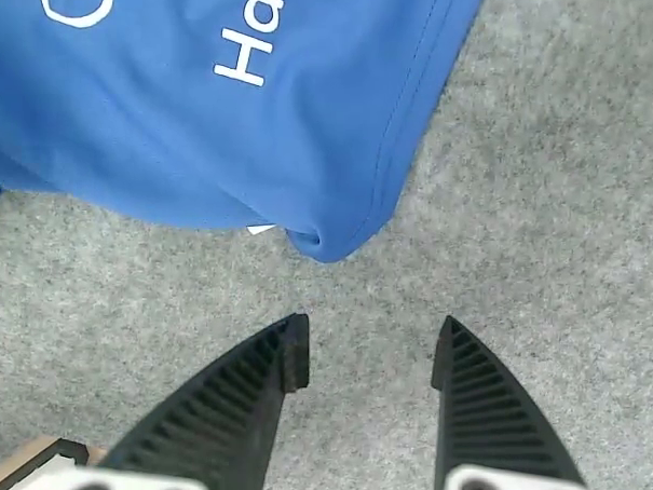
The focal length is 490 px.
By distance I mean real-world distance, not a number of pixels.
- line length the spot at pixel [573, 152] to the spot at pixel [528, 470]: 18 centimeters
- the spot at pixel [531, 87] observed depth: 21 centimeters
- measured distance the spot at pixel [415, 416] to the spot at pixel [145, 440]: 21 centimeters
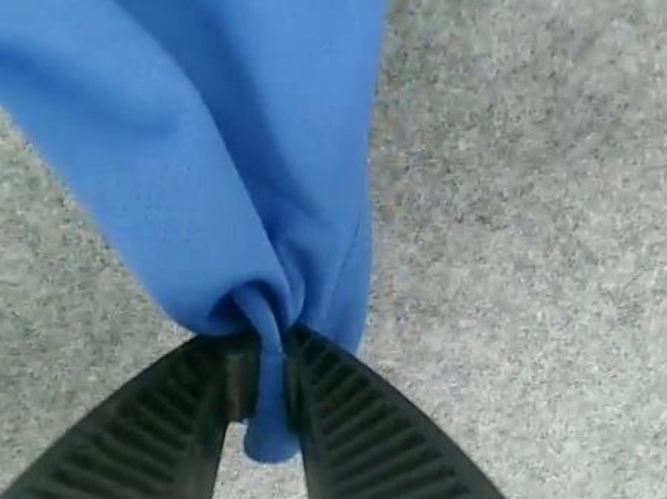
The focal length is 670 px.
- line length the spot at pixel [497, 240] to the spot at pixel [648, 274]: 6 centimeters
- the spot at pixel [537, 314] observed depth: 24 centimeters
- measured distance the spot at pixel [406, 348] to the spot at pixel [537, 314]: 5 centimeters
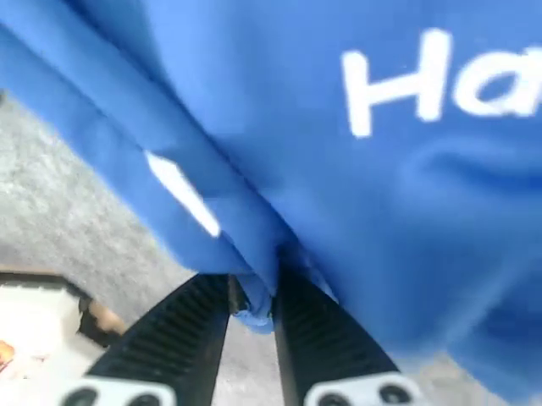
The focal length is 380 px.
- line length the spot at pixel [390, 387] to the spot at pixel [30, 213]: 16 centimeters
- the spot at pixel [30, 213] observed depth: 16 centimeters
- measured distance the spot at pixel [303, 334] to the spot at pixel [402, 389]: 3 centimeters
